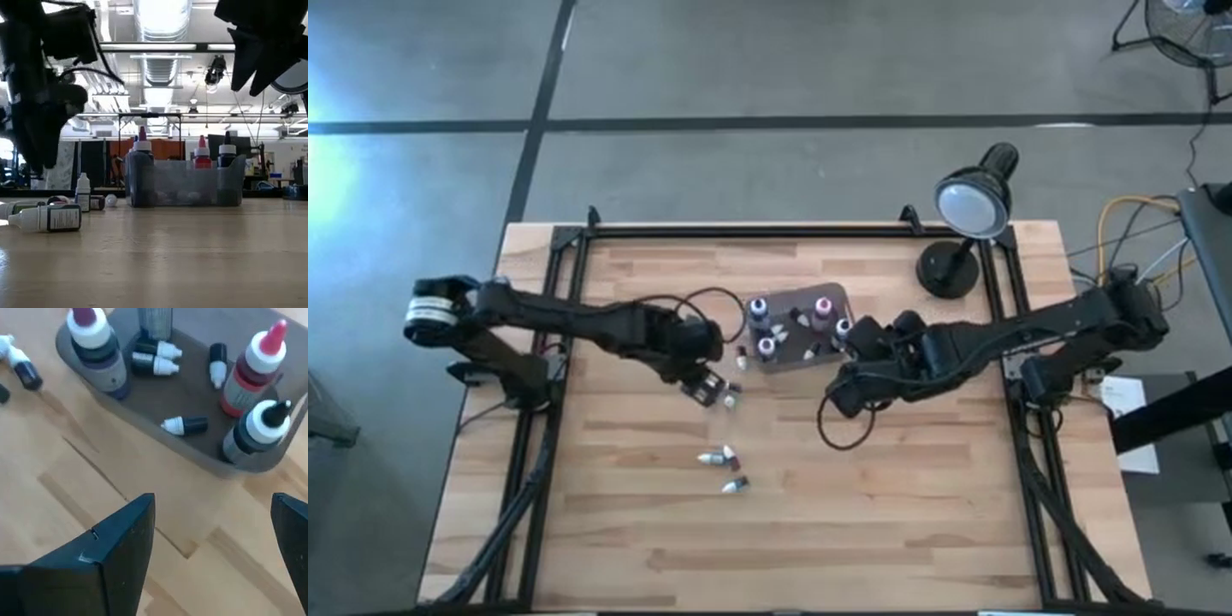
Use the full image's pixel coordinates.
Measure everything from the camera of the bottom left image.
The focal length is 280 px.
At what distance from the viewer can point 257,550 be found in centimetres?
25.6

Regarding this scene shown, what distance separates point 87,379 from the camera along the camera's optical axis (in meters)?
0.25

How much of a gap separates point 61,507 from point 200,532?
134 mm

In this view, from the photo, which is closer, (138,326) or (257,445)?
(257,445)

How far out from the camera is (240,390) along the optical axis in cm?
23.4

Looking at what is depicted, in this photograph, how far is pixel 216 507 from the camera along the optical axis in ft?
0.88

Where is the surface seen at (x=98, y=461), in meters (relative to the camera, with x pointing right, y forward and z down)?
(-0.053, 0.285, 0.000)

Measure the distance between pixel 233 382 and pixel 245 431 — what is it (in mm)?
57

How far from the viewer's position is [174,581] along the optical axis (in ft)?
0.83

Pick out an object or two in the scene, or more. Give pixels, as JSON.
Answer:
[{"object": "smoky-grey tub", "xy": [203, 448]}]

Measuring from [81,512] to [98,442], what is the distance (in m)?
0.07

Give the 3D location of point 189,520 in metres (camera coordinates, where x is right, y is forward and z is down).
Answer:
(0.035, 0.267, 0.056)

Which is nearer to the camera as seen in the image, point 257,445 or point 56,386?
point 257,445

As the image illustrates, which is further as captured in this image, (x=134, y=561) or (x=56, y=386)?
(x=56, y=386)

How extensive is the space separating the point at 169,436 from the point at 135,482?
70 millimetres

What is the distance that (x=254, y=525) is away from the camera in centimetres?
26.2

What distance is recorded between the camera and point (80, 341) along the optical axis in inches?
8.41

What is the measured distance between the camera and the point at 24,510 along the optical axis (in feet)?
0.91
